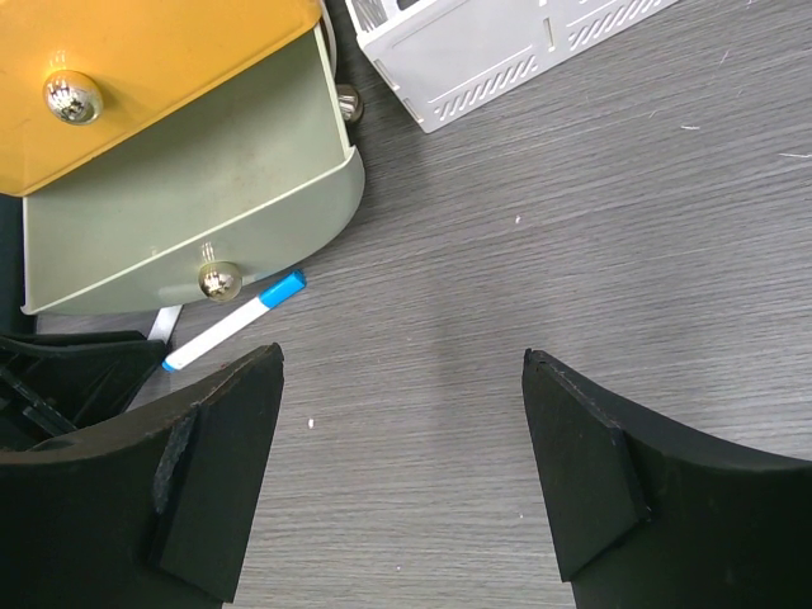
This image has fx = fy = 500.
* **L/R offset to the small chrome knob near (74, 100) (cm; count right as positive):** -14.4
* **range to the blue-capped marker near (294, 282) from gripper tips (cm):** 18.2
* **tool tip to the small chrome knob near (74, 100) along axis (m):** 0.124
